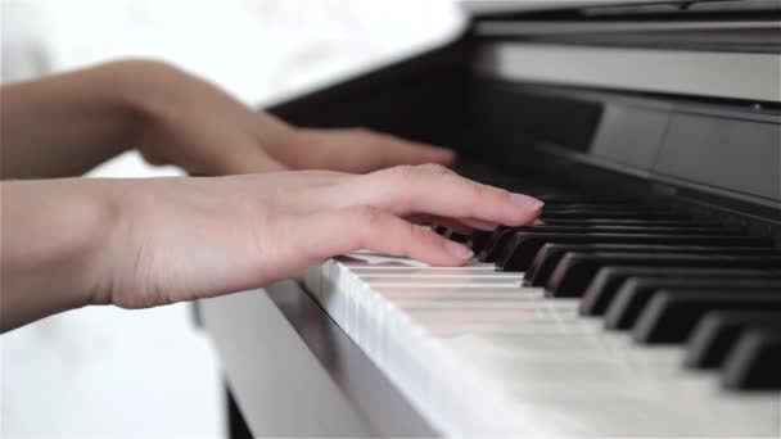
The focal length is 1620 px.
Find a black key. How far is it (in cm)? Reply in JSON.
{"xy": [535, 240], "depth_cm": 52.8}
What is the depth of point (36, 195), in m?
0.52
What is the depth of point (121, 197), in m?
0.53
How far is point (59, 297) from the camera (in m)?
0.53
